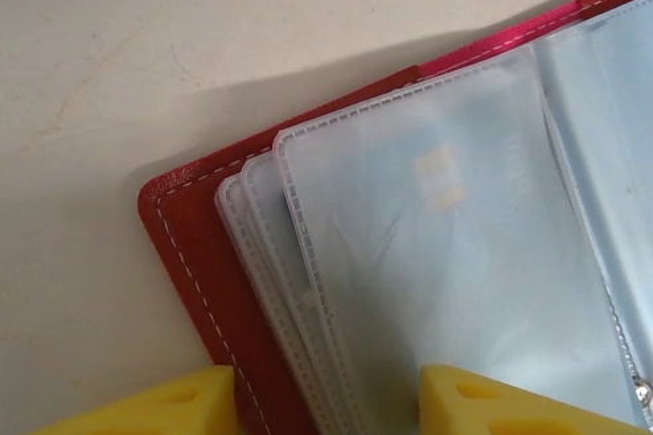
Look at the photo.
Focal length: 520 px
the red wallet left or right of hand: left
the red wallet range from camera: 9.1 centimetres
Tool tip up/down in camera frame to the red wallet: up
